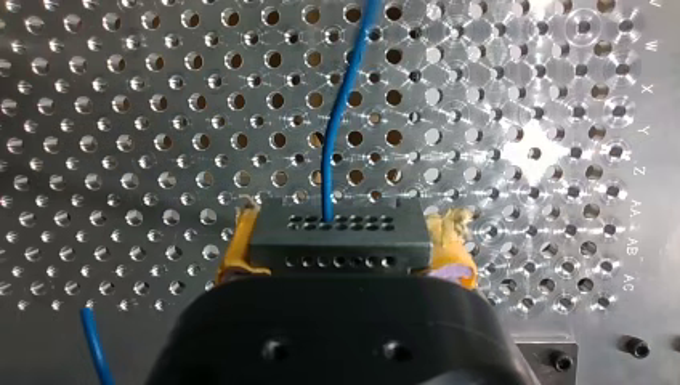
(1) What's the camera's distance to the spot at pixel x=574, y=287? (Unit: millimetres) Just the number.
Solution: 270
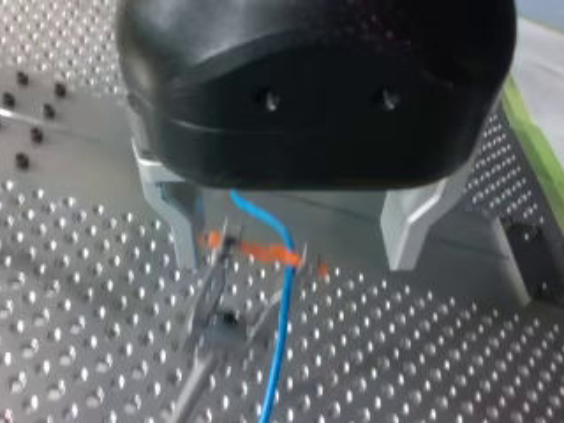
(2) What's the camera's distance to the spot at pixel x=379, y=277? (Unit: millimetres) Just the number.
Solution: 423
